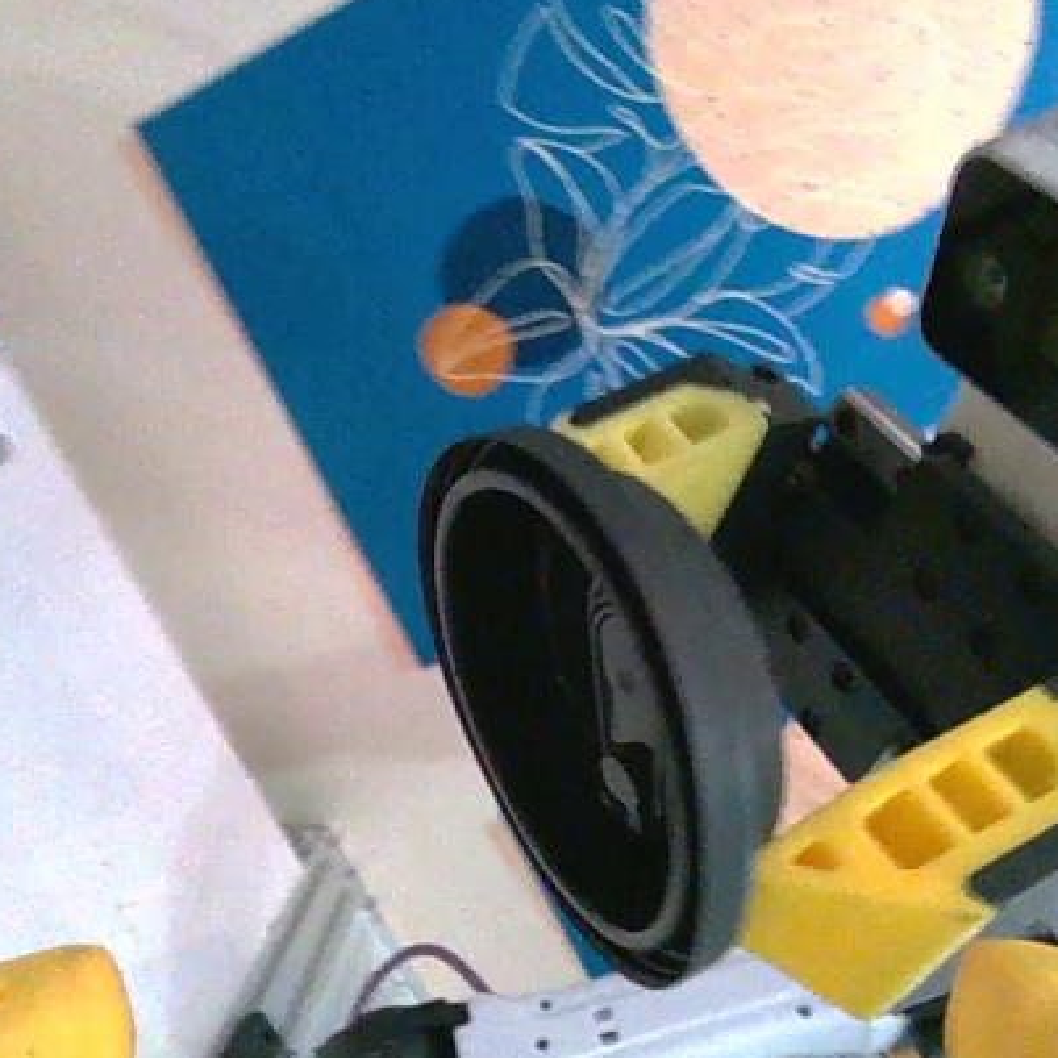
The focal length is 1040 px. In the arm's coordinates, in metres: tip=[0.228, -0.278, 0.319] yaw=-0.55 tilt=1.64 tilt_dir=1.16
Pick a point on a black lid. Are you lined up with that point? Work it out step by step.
Black lid: at (598, 638)
Going straight down, the gripper lands: left of the image
Gap right in the image ≈ 0.001 m
Gap up in the image ≈ 0.086 m
Image right, in the arm's axes = (cos(yaw), sin(yaw)) = (cos(-0.55), sin(-0.55)) = (0.853, -0.523)
Image up, in the arm's axes = (-sin(yaw), cos(yaw)) = (0.523, 0.853)
Move = gap right · image right + gap up · image up = 0.001 · (0.853, -0.523) + 0.086 · (0.523, 0.853) = (0.046, 0.073) m
New position = tip + move = (0.228, -0.278) + (0.046, 0.073) = (0.274, -0.205) m
Distance to move = √(0.046² + 0.073²) = 0.086 m
Lined up (within 0.02 m)? 0.086 ≥ 0.02, so no
